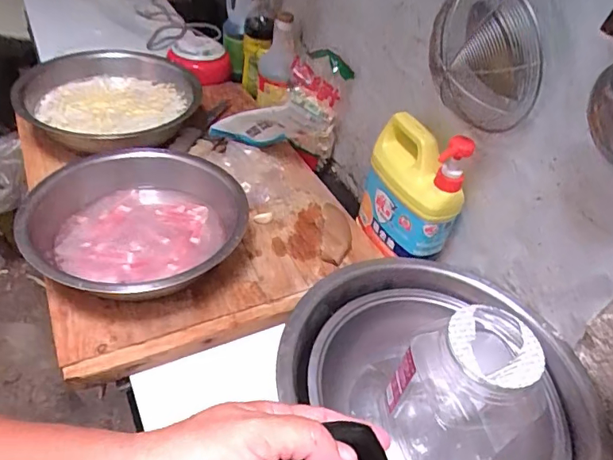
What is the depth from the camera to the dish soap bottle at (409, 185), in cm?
64.8
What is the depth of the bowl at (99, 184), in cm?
61.3
